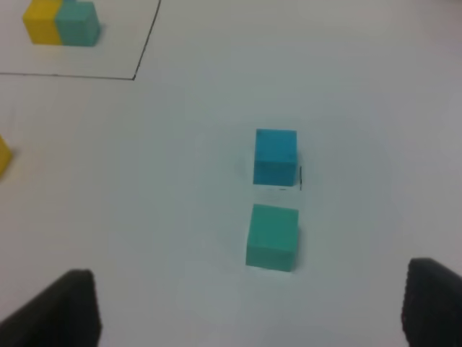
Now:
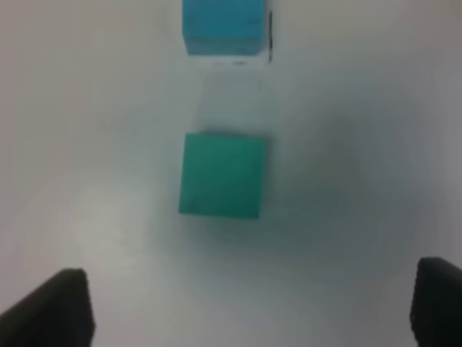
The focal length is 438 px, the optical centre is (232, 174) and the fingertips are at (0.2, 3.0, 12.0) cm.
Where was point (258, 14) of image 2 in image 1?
[294, 155]
